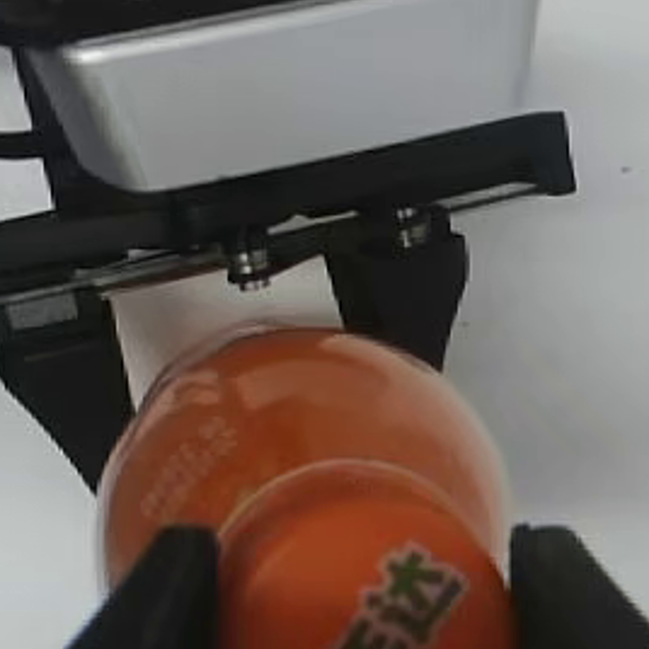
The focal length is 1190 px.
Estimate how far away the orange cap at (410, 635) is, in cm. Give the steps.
Real size: about 2.7 cm
Opposite edges: (221, 635), (514, 635)
Apparent size = 514 - 221 = 293 px
Distance = focal length * real size / apparent size = 1190 * 2.7 / 293 = 11.0 cm
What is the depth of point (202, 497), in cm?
14.5
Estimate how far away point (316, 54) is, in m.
0.168
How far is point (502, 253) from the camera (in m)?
0.353
